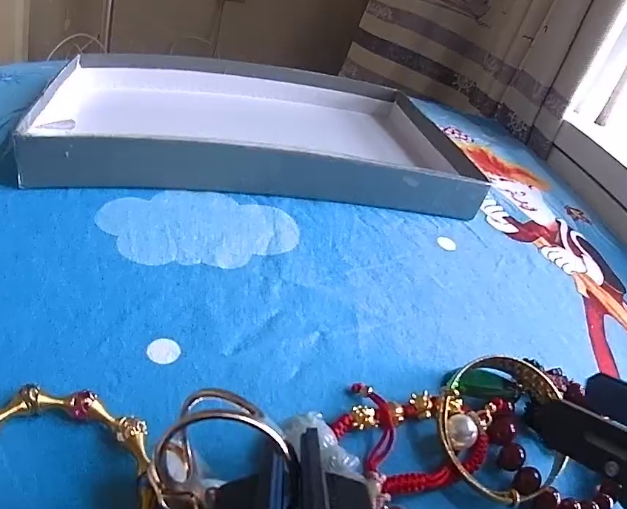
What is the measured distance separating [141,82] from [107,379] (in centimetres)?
27.6

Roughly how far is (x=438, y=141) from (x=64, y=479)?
13.05 inches

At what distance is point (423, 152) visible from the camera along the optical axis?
14.15 inches

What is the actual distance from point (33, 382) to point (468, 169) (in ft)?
0.971

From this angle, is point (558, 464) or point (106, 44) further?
point (106, 44)

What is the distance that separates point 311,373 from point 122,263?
0.094 m

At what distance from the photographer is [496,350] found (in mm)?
210

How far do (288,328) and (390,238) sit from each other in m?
0.100

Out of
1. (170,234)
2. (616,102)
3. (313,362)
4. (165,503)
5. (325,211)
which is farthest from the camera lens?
(616,102)

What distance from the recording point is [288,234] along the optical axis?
23.4cm

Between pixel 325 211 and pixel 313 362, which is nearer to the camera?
pixel 313 362

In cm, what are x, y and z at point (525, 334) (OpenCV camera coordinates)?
(11.6, 4.0, 22.6)

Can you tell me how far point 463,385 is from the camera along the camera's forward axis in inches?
6.81

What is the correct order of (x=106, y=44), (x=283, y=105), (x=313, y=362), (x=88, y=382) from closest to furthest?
(x=88, y=382) < (x=313, y=362) < (x=283, y=105) < (x=106, y=44)

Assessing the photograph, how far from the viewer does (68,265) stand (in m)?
0.177

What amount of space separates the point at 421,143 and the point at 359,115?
0.245 feet

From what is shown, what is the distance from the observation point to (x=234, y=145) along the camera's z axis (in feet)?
0.751

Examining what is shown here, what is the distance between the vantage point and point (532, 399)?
6.87 inches

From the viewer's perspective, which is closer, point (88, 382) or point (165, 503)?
point (165, 503)

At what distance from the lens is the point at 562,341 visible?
0.233 meters

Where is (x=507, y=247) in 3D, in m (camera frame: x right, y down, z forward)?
(0.133, -0.009, 0.296)

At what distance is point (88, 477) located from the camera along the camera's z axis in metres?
0.113

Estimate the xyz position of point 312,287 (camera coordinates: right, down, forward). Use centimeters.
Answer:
(0.0, 1.5, 20.7)
